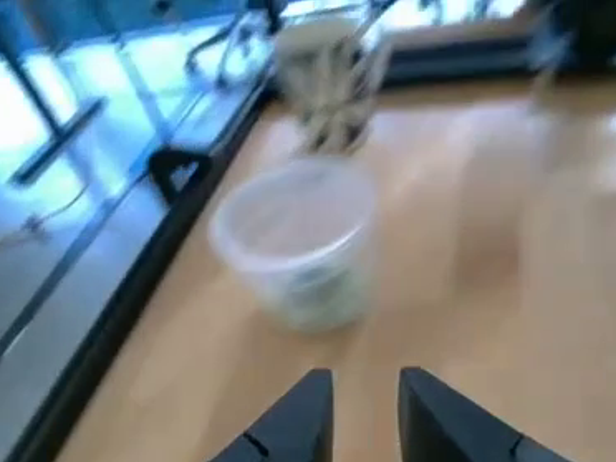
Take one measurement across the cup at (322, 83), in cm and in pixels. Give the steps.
True span ≈ 9.6 cm
Edges: (277, 83), (380, 83)
Span in the image = 380 - 277 = 103 px
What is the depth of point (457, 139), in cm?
50.1
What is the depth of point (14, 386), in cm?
165.5
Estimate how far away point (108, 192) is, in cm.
235.3
